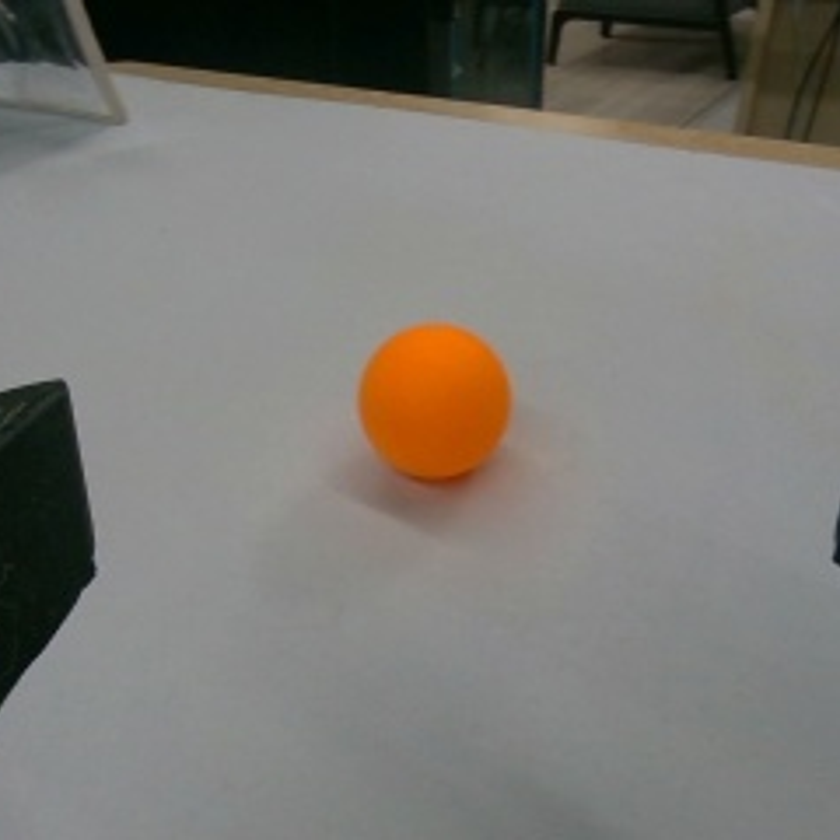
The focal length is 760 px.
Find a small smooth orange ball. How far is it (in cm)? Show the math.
Position in the image: (439, 386)
Edges: (434, 323), (434, 477)
Size in the image = 477 - 323 = 154 px
Real size: about 4.0 cm
Distance from the camera = focal length * real size / size in the image = 760 * 4.0 / 154 = 19.7 cm
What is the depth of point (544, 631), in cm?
16.3
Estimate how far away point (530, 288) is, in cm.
28.5
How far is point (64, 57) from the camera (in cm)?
49.5
